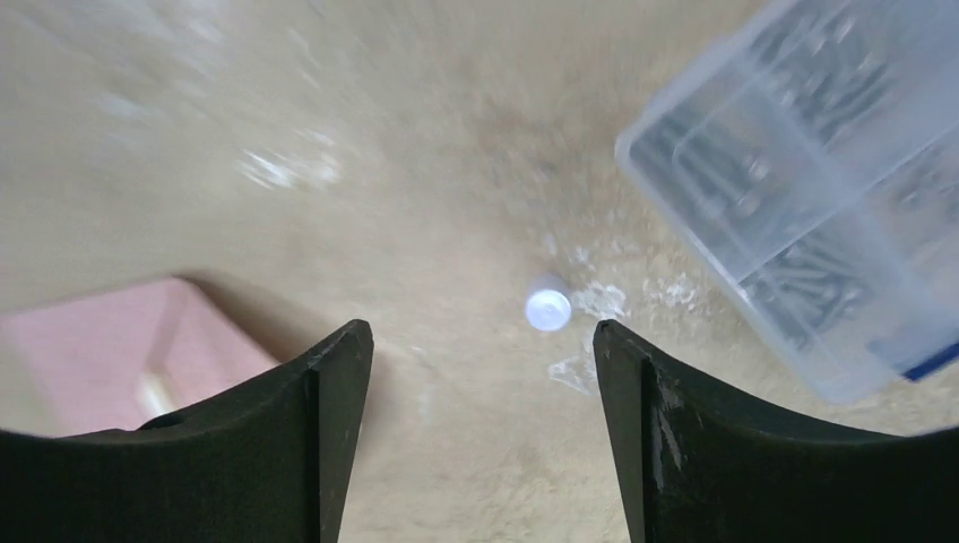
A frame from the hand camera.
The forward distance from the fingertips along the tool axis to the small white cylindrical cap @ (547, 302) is 52 mm.
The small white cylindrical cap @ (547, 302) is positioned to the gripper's right.
